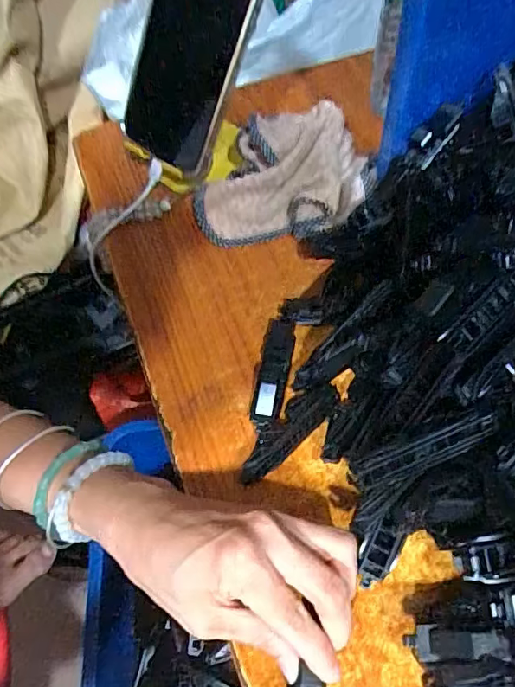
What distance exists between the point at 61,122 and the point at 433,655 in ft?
3.090

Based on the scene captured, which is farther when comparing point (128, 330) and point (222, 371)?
point (128, 330)

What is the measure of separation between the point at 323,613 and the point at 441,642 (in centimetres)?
5.7

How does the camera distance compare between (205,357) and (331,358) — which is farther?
(205,357)

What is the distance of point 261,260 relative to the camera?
15.12 inches

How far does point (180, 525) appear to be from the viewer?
9.35 inches

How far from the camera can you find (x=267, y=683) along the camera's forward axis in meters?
0.242

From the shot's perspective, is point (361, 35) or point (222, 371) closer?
point (222, 371)

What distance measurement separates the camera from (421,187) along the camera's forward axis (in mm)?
324

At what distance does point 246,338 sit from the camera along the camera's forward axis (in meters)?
0.348

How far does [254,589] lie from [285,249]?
0.830 ft

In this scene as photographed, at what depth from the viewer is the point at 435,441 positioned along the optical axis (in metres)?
0.248

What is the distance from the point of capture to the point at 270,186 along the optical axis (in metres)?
0.381

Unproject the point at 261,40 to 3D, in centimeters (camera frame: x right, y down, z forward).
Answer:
(0.6, -38.5, 65.6)

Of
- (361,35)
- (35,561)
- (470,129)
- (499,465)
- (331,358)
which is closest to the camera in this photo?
(499,465)

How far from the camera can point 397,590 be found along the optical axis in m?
0.260

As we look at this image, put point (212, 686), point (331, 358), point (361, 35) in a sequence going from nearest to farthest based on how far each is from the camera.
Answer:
1. point (331, 358)
2. point (212, 686)
3. point (361, 35)

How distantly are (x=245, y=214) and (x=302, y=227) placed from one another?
0.048 metres

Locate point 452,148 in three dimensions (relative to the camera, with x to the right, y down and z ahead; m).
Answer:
(0.131, -0.130, 0.336)

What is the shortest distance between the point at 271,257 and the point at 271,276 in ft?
0.062

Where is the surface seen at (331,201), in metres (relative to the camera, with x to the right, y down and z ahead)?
(0.056, -0.105, 0.374)

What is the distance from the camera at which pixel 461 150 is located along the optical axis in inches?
13.15

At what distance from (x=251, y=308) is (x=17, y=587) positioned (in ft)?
1.190
